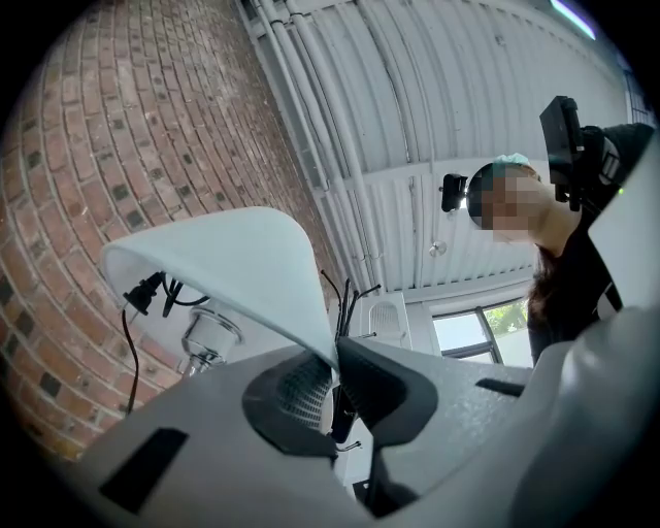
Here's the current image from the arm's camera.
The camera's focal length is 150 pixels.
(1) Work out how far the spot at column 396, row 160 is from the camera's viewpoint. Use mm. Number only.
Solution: 1331
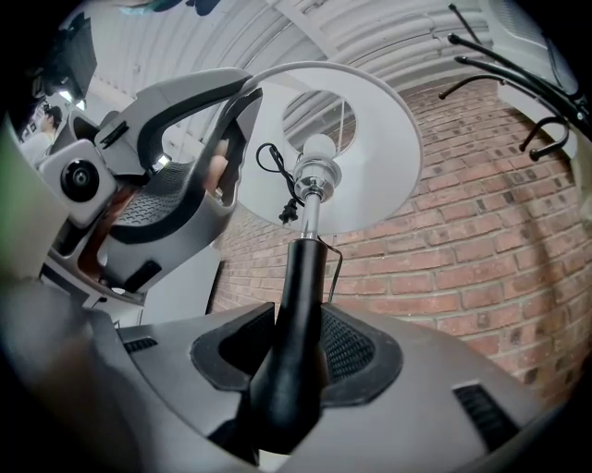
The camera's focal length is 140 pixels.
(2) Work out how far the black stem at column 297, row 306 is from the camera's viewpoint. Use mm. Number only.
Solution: 96
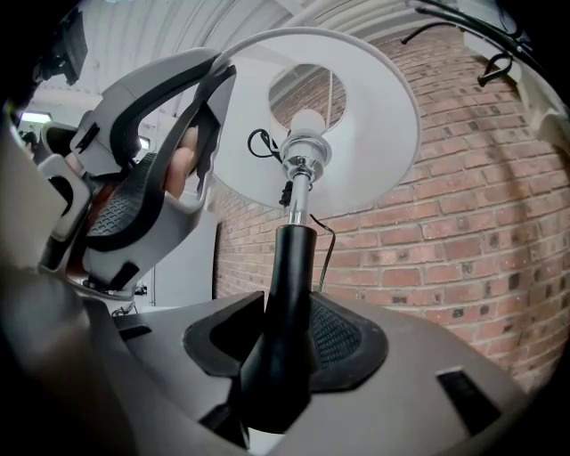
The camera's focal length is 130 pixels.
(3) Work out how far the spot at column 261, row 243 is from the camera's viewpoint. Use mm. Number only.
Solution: 753
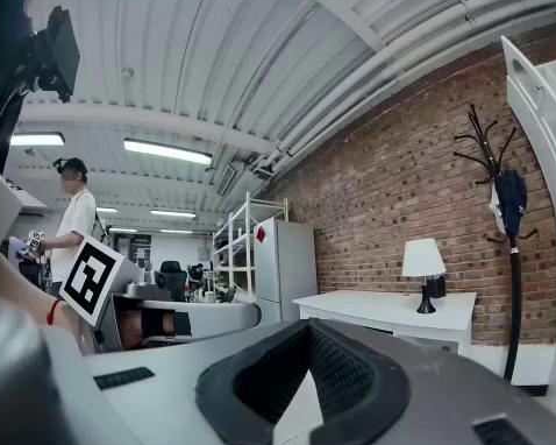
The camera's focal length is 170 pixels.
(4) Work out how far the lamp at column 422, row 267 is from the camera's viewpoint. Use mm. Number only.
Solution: 592
